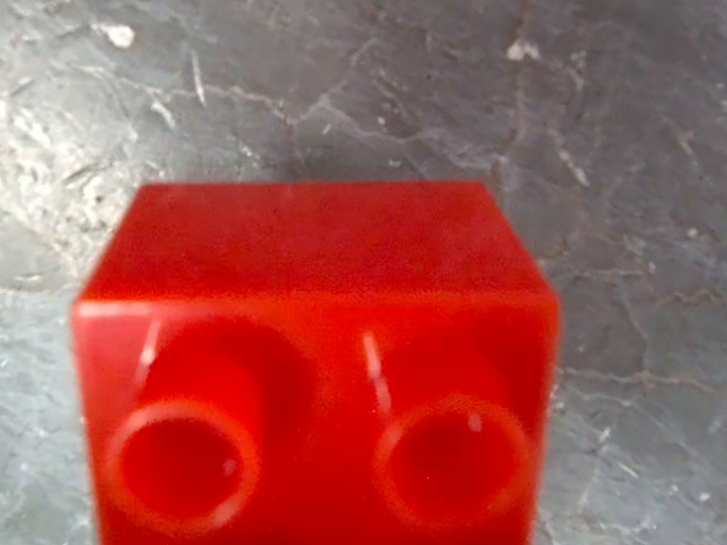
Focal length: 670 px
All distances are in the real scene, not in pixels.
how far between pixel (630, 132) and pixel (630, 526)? Roughly 7.1 cm.
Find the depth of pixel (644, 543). About 13.8 cm from the camera.
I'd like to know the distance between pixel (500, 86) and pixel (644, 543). Roughly 8.7 cm in a straight line.
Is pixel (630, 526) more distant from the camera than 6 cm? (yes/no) Yes
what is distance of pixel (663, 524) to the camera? The camera is 13.7 cm from pixel (663, 524).
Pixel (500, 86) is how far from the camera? The depth is 9.8 cm.
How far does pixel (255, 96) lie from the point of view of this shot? Around 9.5 cm.
